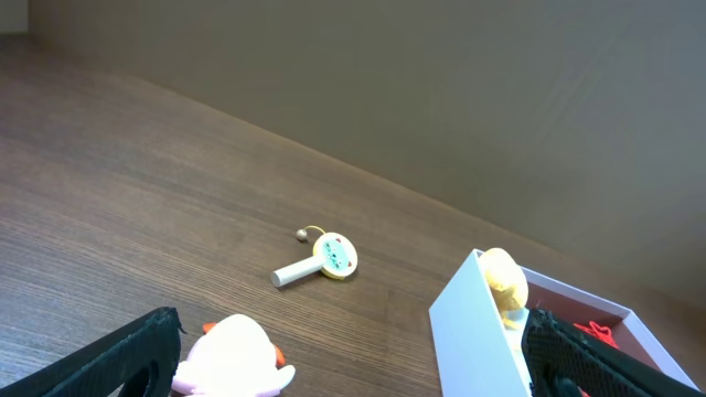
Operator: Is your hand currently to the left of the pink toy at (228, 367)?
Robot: no
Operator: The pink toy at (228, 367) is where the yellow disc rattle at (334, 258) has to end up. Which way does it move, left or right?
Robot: left
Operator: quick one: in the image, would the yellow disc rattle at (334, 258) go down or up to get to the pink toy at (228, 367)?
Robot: down
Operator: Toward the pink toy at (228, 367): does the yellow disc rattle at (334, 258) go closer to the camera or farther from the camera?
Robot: closer
